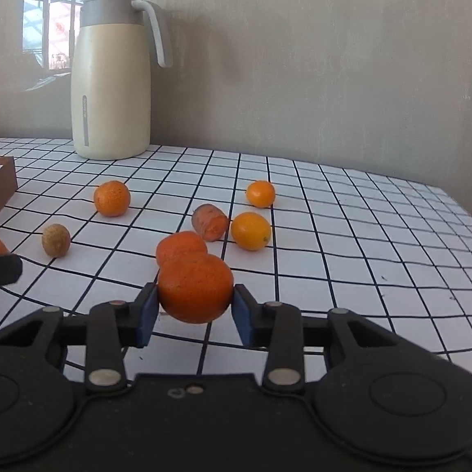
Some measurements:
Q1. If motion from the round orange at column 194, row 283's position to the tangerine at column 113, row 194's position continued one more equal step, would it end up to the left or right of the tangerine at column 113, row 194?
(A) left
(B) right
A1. A

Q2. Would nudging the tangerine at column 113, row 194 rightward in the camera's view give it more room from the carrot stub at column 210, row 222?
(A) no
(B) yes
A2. A

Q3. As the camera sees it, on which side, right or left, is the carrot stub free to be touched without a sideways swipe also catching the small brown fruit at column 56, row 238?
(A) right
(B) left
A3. A

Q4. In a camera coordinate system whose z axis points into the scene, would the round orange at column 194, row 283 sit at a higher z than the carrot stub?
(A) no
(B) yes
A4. A

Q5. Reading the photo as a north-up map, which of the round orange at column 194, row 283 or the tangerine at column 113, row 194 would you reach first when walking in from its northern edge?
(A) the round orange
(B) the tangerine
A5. B

